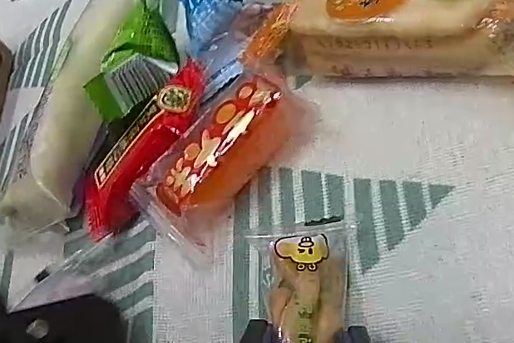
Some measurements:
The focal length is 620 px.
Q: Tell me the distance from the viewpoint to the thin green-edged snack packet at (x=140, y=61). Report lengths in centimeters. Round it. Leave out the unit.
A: 21
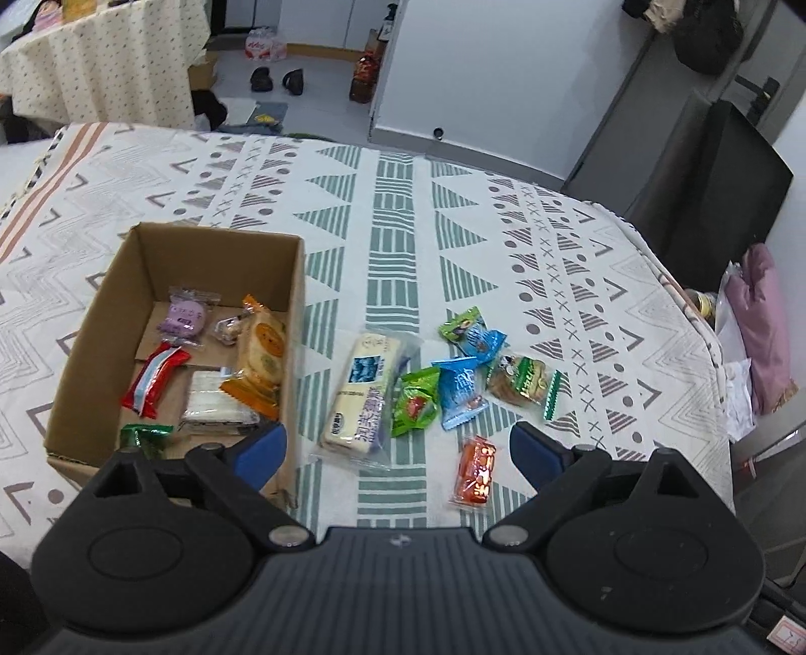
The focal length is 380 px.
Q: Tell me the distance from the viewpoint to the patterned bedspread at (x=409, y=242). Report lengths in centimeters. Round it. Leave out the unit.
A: 44
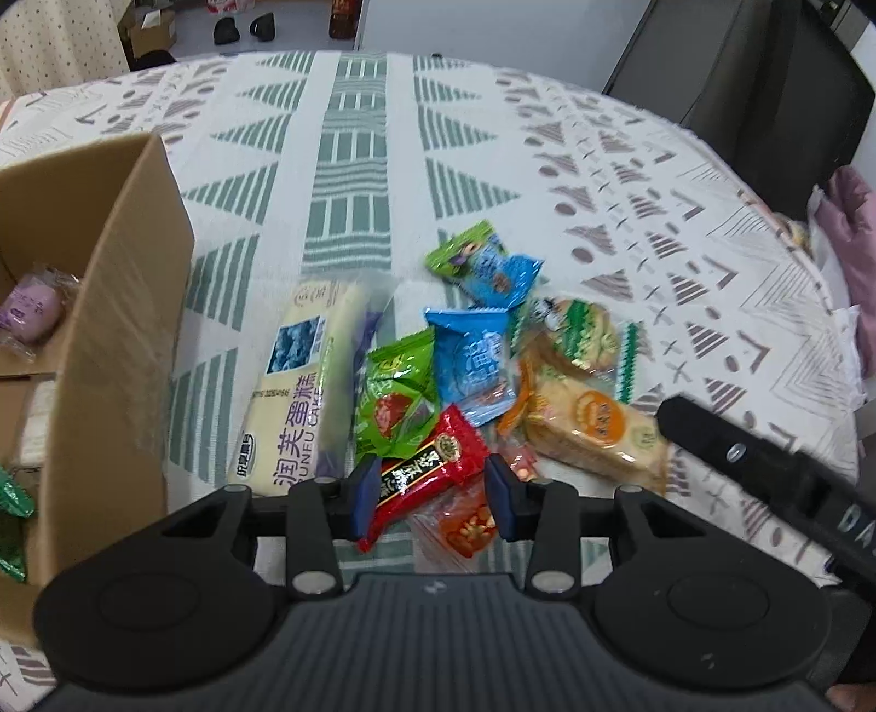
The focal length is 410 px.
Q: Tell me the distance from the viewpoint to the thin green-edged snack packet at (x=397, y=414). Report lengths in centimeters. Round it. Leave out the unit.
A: 16
